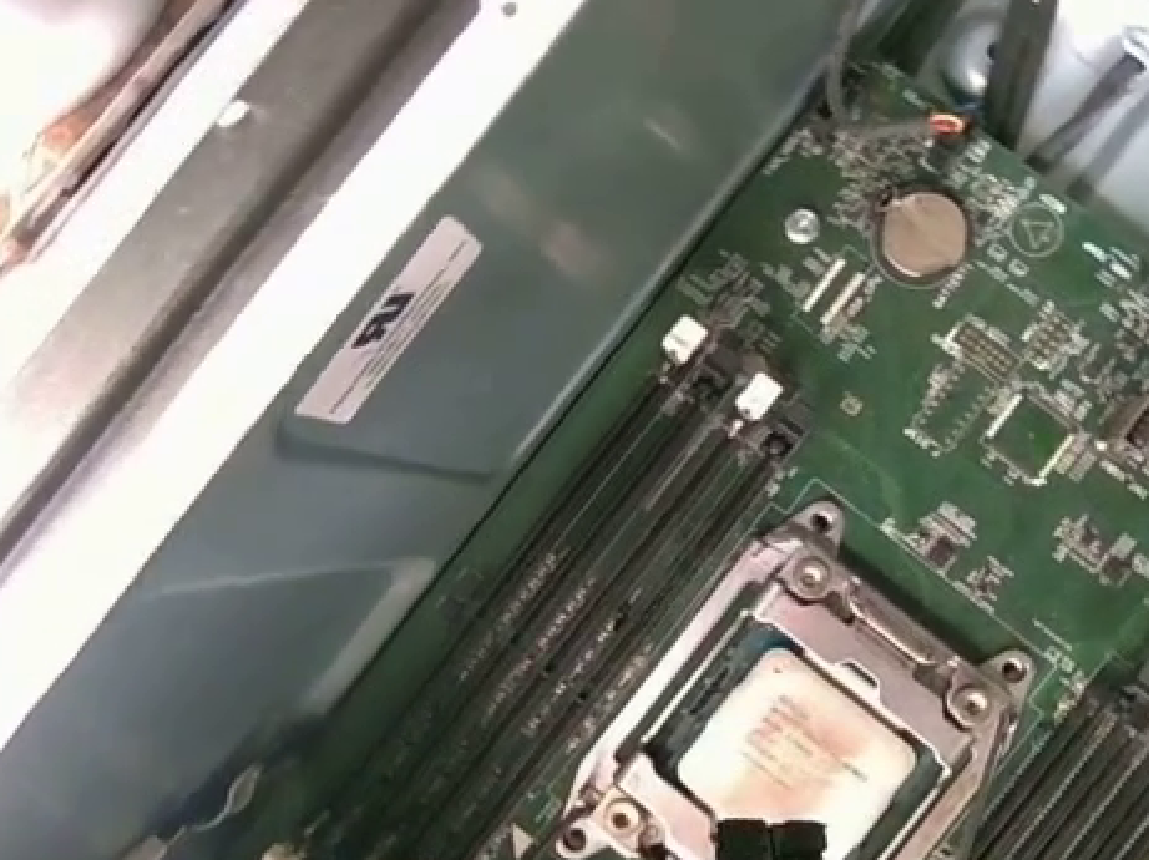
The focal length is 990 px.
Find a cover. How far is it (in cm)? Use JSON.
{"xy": [903, 636], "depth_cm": 22.3}
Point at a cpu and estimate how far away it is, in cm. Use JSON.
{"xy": [786, 749], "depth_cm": 22.1}
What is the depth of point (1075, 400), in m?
0.231
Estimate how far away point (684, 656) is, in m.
0.229
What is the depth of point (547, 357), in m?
0.197
